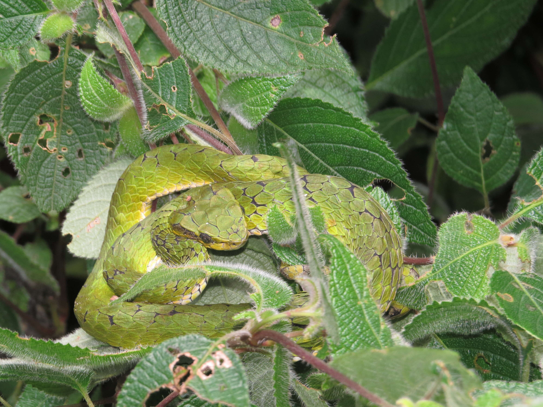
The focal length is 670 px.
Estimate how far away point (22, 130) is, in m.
0.39
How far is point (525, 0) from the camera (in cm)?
49.3
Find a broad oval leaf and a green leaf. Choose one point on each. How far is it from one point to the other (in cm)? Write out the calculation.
Broad oval leaf: at (344, 153), depth: about 36.5 cm
Green leaf: at (248, 274), depth: about 29.4 cm
Offset across the image: about 7.7 cm
Depth offset = 36.5 - 29.4 = 7.1 cm
Distance = sqrt(offset across the image^2 + depth offset^2) = sqrt(7.7^2 + 7.1^2) = 10.5 cm
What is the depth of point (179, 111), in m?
0.34
